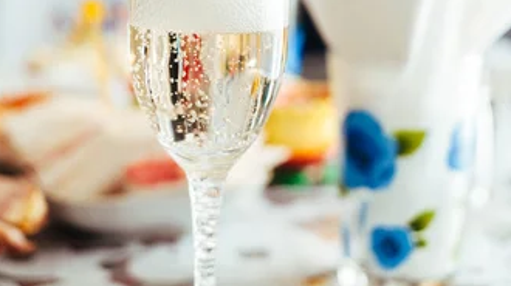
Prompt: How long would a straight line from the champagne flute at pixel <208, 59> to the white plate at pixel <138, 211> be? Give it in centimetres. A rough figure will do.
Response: 18 cm.

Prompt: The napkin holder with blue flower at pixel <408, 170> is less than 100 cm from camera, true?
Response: Yes.

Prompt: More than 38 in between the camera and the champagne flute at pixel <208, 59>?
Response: No.

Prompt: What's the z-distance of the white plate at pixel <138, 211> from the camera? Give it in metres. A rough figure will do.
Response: 0.63 m.

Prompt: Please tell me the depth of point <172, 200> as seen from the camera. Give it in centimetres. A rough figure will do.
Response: 63 cm.

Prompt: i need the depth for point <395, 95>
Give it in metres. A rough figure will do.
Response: 0.56 m.

